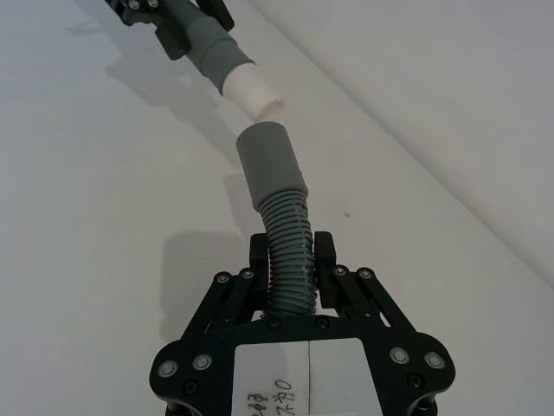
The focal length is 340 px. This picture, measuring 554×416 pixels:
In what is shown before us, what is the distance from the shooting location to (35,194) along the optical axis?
204 mm

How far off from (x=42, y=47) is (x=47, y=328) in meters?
0.24

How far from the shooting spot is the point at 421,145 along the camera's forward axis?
0.39 metres

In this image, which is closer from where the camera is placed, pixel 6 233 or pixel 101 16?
pixel 6 233

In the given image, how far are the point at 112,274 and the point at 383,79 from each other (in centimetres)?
35.1

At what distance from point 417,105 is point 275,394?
0.36m

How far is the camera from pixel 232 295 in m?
0.14

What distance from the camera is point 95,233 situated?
0.20 m

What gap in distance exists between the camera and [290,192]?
0.17 metres

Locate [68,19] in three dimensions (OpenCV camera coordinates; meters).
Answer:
(-0.196, -0.176, 0.315)

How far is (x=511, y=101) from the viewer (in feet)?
1.01

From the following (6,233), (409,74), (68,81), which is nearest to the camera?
(6,233)

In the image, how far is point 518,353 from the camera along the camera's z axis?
259 millimetres

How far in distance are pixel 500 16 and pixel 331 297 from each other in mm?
300

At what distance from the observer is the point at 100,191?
217 millimetres

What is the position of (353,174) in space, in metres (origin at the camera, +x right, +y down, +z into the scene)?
(0.070, -0.031, 0.317)

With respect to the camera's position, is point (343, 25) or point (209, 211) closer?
point (209, 211)

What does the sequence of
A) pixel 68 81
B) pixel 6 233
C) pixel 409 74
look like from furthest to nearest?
pixel 409 74 → pixel 68 81 → pixel 6 233

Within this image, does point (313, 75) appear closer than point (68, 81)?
No

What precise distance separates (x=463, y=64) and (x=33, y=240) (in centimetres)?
38.0

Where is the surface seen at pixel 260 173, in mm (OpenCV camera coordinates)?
(-9, -17, 172)

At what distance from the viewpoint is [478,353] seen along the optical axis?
0.25 metres

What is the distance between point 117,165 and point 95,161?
14mm
